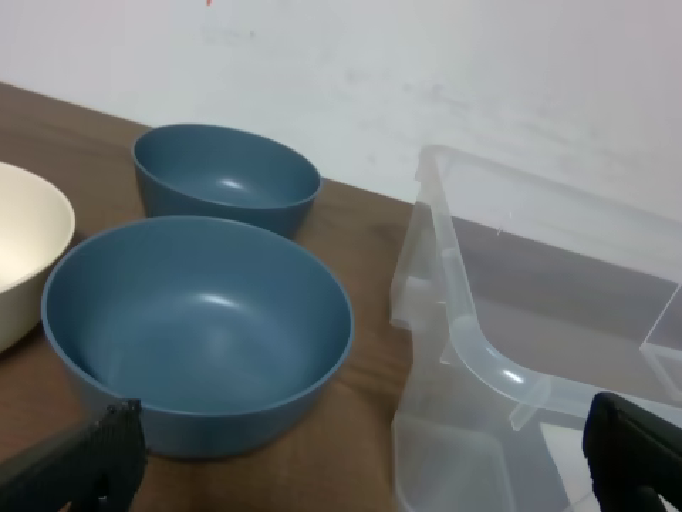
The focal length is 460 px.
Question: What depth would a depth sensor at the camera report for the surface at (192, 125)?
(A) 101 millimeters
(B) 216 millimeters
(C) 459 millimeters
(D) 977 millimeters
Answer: C

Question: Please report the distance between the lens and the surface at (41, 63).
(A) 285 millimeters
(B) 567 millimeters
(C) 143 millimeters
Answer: B

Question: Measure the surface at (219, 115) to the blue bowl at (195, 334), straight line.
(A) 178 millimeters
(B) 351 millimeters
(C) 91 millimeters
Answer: B

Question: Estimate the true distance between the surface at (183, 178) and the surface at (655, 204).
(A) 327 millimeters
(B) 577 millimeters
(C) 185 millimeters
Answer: B

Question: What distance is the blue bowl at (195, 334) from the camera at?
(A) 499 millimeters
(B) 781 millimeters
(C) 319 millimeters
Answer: C

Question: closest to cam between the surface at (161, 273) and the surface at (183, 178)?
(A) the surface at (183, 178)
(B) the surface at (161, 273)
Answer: B

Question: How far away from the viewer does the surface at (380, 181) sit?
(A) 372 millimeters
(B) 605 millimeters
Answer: B

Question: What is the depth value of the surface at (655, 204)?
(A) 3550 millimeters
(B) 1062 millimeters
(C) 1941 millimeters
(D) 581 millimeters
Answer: D

